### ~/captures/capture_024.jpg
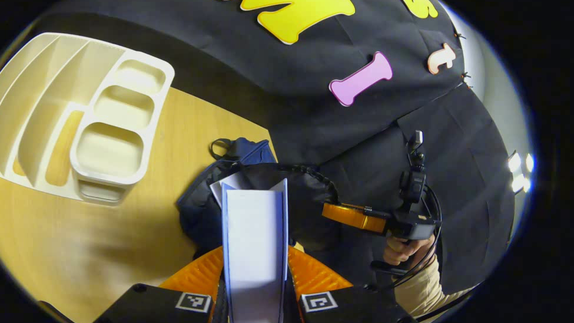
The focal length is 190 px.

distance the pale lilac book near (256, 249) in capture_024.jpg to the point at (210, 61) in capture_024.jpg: 0.49 meters.
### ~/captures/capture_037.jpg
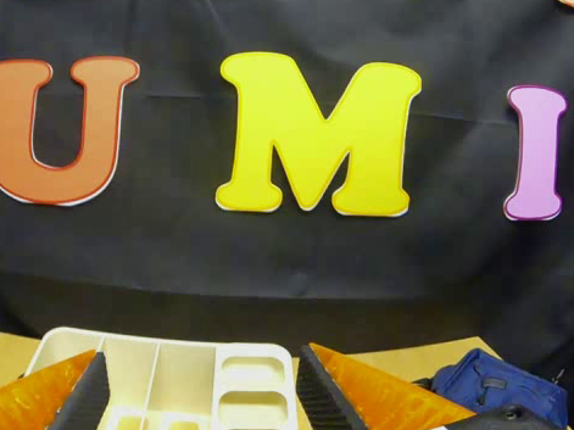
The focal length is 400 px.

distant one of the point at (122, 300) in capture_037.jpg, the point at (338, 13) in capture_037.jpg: The point at (122, 300) in capture_037.jpg.
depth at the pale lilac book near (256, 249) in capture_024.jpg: 0.10 meters.
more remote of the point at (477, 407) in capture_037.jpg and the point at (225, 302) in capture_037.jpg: The point at (225, 302) in capture_037.jpg.
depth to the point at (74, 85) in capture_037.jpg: 0.52 meters.
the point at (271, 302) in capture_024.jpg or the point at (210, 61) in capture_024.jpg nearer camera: The point at (271, 302) in capture_024.jpg.
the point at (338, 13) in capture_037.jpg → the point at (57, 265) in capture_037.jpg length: 0.68 meters.
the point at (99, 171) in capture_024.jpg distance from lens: 0.13 meters.
